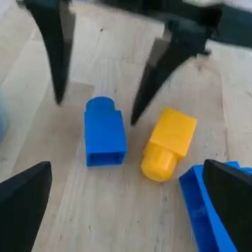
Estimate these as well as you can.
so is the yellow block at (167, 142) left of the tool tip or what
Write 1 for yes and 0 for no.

0

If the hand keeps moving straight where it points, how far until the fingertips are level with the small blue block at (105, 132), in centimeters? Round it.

About 8cm along the axis.

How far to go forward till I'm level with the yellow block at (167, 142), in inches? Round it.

About 3in, forward only.

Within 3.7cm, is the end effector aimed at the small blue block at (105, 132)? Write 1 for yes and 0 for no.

1

